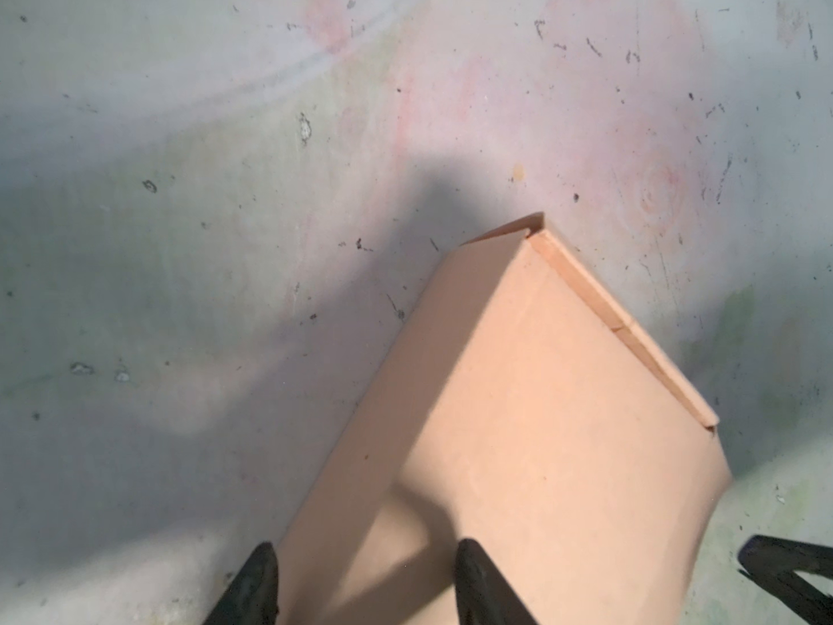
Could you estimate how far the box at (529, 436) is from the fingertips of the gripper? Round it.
0.05 m
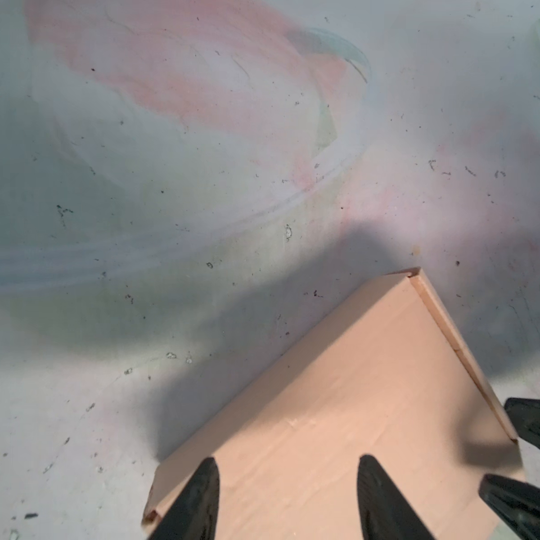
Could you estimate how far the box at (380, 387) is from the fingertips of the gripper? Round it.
0.06 m
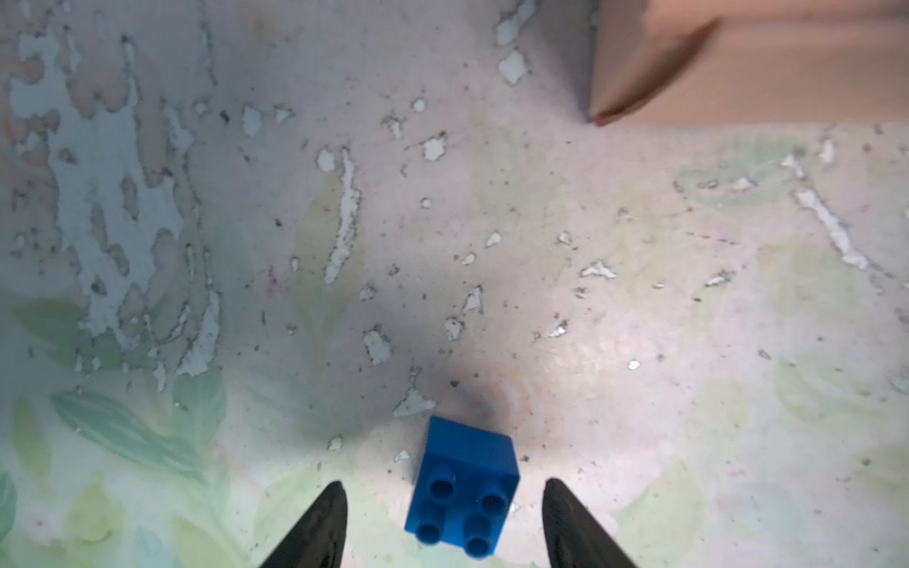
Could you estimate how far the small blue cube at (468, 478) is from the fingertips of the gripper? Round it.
0.01 m
